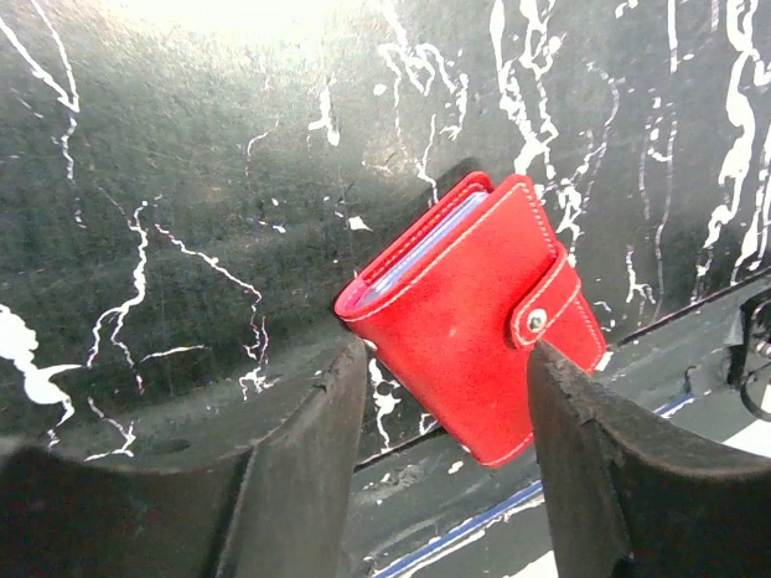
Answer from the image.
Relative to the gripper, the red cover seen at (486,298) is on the right.
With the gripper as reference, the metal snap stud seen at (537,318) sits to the right.
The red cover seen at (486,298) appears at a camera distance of 19.0 centimetres.
